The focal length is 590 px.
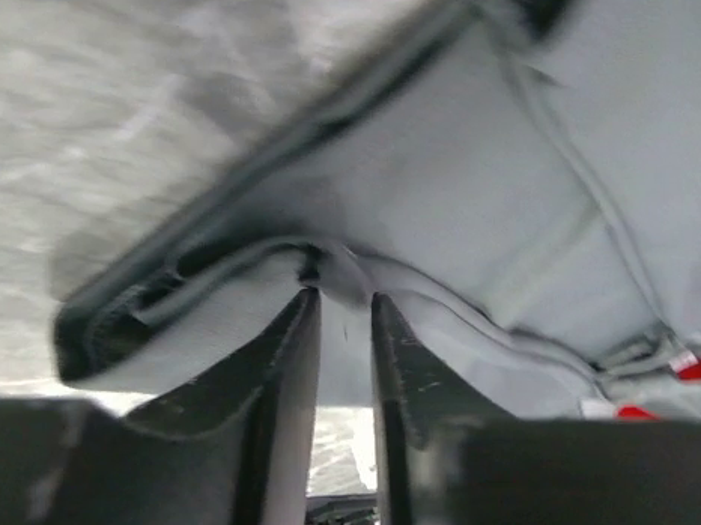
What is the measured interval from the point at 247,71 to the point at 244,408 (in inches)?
2.58

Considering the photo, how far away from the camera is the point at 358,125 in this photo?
12.7 centimetres

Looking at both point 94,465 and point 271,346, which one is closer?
point 94,465

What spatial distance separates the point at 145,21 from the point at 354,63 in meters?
0.04

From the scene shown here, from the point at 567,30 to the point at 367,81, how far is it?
0.132 ft

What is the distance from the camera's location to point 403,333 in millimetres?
114

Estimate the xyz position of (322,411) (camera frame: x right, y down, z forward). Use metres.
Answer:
(-0.015, 0.082, 0.329)

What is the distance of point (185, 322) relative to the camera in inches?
6.66

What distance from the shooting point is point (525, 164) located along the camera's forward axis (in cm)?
17.0

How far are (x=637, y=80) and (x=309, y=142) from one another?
8.3 cm

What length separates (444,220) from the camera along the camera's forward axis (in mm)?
184

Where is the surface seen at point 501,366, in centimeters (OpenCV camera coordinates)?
(7.8, 5.4, 30.6)

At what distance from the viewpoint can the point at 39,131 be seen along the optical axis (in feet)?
0.36

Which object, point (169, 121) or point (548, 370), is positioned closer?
point (169, 121)

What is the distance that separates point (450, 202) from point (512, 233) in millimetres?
40

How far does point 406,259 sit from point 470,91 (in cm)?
7.6

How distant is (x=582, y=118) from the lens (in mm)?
149

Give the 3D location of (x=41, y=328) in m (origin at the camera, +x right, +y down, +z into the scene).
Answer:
(-0.088, 0.019, 0.170)

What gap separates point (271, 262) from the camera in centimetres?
16.2

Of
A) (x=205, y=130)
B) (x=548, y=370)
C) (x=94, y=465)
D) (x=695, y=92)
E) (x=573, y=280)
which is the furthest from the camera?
(x=548, y=370)

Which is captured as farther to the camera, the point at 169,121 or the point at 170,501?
the point at 169,121

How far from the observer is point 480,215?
0.19 m

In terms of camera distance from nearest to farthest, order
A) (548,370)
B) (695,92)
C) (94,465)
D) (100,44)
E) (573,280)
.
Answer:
(94,465)
(100,44)
(695,92)
(573,280)
(548,370)
